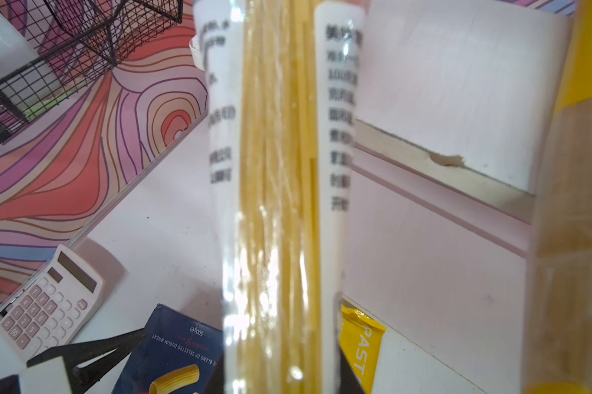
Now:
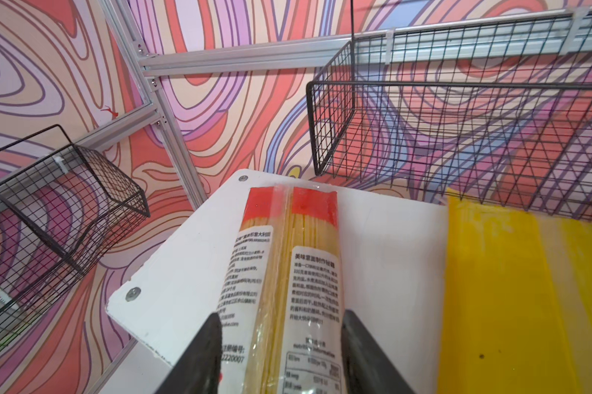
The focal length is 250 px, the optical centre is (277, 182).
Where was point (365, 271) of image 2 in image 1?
[477, 48]
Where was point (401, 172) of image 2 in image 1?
hidden
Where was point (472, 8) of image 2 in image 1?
out of view
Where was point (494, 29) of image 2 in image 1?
out of view
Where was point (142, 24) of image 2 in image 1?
out of view
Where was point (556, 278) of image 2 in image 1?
out of view
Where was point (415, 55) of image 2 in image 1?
out of view
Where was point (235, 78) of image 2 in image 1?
out of view
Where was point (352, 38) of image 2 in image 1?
out of view
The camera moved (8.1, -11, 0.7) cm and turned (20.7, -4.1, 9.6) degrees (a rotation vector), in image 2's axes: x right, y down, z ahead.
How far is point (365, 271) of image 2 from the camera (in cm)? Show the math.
Match in image 1: (477, 48)
Lens distortion: small, but non-square pixels can throw off triangulation
Depth ≈ 18.7 cm
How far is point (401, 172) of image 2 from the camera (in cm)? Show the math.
Match in image 1: hidden, so can't triangulate
Depth ≈ 41.0 cm
